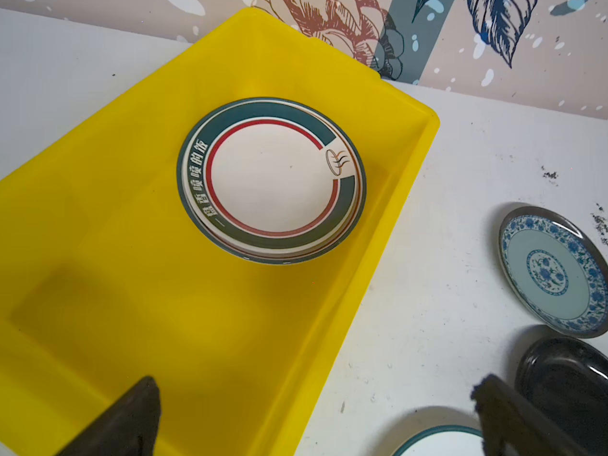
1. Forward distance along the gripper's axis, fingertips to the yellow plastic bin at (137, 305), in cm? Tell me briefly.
I'd say 15.1 cm.
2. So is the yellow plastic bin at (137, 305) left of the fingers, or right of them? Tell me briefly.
I'm going with left.
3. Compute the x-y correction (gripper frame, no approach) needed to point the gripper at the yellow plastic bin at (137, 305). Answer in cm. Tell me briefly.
Go 15.4 cm to the left and 10.9 cm down.
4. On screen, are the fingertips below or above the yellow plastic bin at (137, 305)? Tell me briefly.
The fingertips appear below the yellow plastic bin at (137, 305) in the image.
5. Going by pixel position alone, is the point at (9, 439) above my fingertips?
No.
